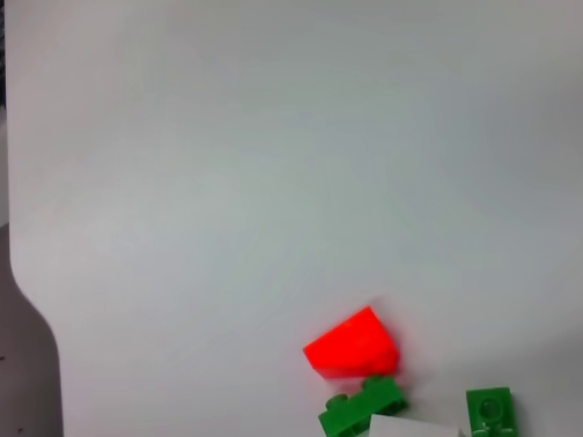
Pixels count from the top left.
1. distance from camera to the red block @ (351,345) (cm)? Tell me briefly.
The camera is 26.7 centimeters from the red block @ (351,345).
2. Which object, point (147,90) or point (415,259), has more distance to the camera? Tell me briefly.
Point (147,90) is further away.
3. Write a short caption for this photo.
Red, green and white toy blocks sit near the bottom edge of a mostly empty pale surface.
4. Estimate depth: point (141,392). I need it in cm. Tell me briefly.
Its depth is about 30.3 centimeters.
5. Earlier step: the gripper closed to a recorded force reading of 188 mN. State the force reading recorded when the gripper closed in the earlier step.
The recorded force reading was 188 mN.
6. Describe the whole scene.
A smooth, pale surface fills most of the view and is largely empty. Near the bottom are a bright red piece, green studded toy bricks and a white piece, some of them cut off by the edge of the photo. A grey shape shows along the lower left edge.
